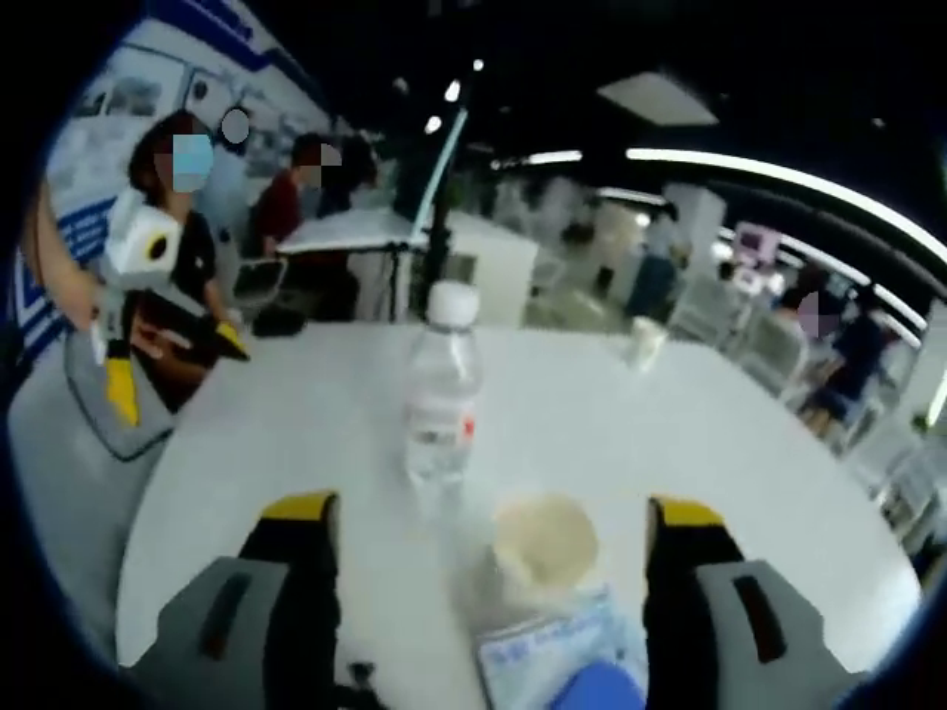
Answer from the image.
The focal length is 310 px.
> How about the bottle, does it exceed 3 centimetres across?
yep
> camera to the bottle distance pls
[cm] A rough figure will do. Just the number.
20
